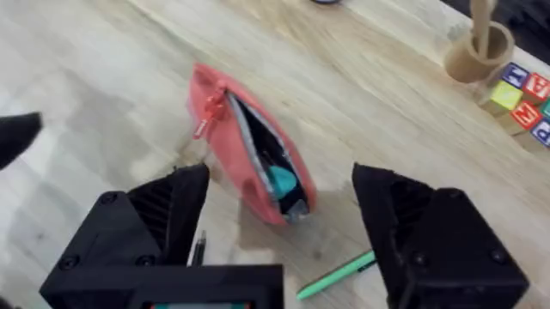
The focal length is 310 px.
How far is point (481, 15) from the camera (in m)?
0.359
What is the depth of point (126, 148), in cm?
44.0
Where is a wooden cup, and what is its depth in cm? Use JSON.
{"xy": [481, 51], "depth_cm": 39.1}
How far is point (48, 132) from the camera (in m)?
0.448
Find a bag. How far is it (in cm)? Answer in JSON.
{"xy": [249, 154], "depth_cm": 33.8}
